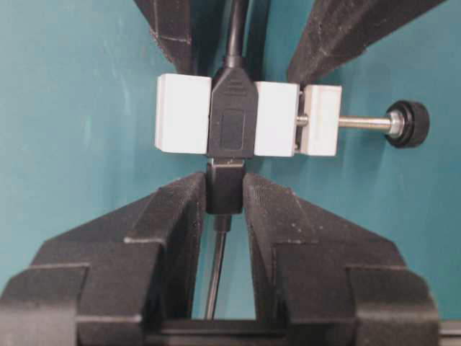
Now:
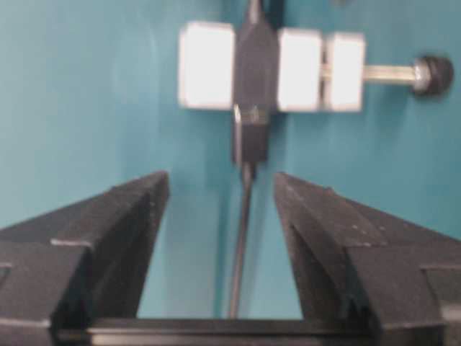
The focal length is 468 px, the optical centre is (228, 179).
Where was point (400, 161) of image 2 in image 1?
[376, 205]
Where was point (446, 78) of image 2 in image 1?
[420, 129]
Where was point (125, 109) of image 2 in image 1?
[99, 160]
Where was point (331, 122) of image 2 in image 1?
[308, 168]
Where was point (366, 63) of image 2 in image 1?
[343, 111]
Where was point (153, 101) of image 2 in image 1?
[127, 152]
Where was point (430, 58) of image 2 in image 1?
[406, 105]
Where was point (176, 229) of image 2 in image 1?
hidden
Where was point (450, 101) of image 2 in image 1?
[426, 145]
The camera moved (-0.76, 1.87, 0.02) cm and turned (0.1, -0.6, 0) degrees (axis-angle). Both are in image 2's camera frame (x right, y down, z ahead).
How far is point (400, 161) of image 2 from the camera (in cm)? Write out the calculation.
Match in image 1: (376, 205)
Lens distortion: small
Without the rotation = (376, 205) rotated by (-0.1, 0.6, 0) degrees = (381, 206)
Shift in y = 206 − 161 = 45 px
Pixels from centre = 206 − 179 = 27 px
Depth = (focal length × move down − pixels from centre × move ahead) / shift = (468 × 1.87 − 27 × 0.02) / 45 = (875.16 − 0.54) / 45 = 874.62 / 45 = 19.4 cm
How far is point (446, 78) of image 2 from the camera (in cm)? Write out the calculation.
Match in image 1: (420, 129)
Lens distortion: small
Without the rotation = (420, 129) rotated by (-0.1, 0.6, 0) degrees = (426, 130)
Shift in y = 130 − 78 = 52 px
Pixels from centre = 130 − 179 = -49 px
Depth = (focal length × move down − pixels from centre × move ahead) / shift = (468 × 1.87 − (-49) × 0.02) / 52 = (875.16 − (-0.98)) / 52 = 876.14 / 52 = 16.8 cm
